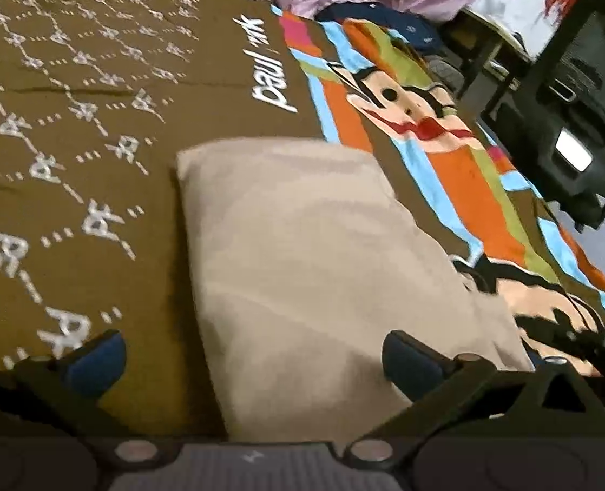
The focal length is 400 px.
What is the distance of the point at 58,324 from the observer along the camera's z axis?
0.622ft

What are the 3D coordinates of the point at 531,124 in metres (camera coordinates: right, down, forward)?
(0.660, -0.334, 0.970)

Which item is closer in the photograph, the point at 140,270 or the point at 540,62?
the point at 140,270

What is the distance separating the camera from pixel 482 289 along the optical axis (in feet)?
1.37

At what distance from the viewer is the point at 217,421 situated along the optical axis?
20.1cm

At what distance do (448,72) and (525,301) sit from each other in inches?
39.97

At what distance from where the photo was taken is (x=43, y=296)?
19.6 cm

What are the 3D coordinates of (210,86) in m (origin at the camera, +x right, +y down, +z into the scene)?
(-0.120, -0.215, 0.501)

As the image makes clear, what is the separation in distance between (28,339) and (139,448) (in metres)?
0.17

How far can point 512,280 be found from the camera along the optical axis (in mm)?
488

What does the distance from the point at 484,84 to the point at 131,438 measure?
1.49 meters

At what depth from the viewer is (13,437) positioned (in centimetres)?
5.1

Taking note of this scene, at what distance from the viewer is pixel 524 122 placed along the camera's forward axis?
1.00 m

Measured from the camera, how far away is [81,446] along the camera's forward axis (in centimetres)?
5.4

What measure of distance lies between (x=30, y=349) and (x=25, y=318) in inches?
0.77

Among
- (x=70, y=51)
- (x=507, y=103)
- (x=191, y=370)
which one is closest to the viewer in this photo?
(x=191, y=370)

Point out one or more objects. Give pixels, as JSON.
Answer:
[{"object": "beige garment", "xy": [321, 273]}, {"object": "black chair", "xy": [592, 106]}]

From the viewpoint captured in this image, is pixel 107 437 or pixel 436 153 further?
pixel 436 153
